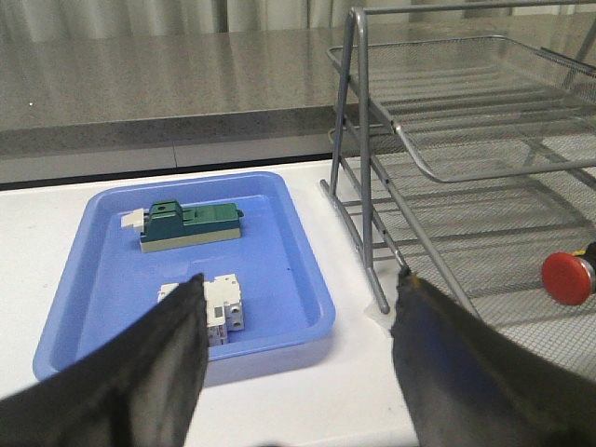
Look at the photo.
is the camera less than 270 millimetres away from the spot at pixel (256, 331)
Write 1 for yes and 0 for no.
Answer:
0
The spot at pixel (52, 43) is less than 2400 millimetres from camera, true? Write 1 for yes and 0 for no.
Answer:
1
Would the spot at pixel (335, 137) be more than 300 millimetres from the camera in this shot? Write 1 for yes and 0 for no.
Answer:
1
